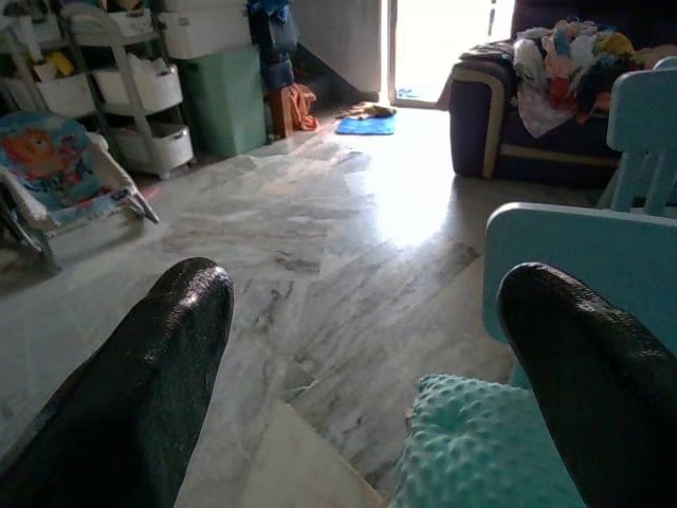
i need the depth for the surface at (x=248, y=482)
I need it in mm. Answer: 902
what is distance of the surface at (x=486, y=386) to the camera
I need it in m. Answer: 0.545
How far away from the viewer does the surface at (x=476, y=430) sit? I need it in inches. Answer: 19.0
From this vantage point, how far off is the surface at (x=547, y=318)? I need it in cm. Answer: 8.5
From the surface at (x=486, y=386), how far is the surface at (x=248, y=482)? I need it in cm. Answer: 60.7
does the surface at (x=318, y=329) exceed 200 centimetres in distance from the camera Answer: nope
